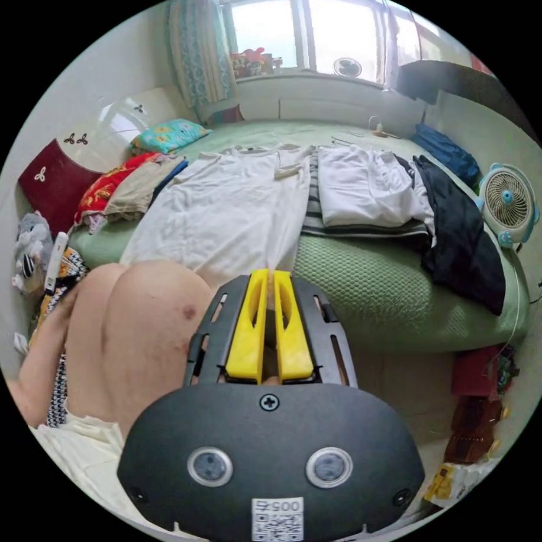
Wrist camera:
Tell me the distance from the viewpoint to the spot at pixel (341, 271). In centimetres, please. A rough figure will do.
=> 23 cm, roughly.
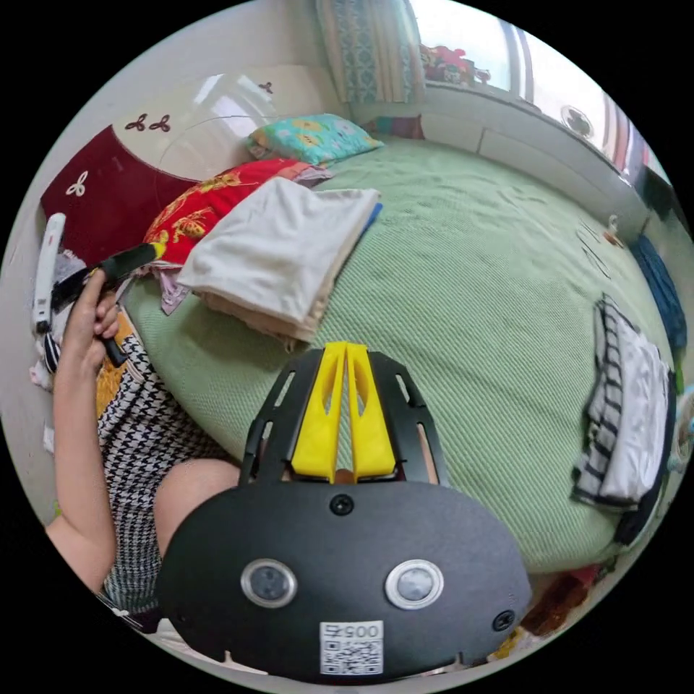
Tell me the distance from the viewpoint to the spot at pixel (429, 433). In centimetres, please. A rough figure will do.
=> 7 cm, roughly.
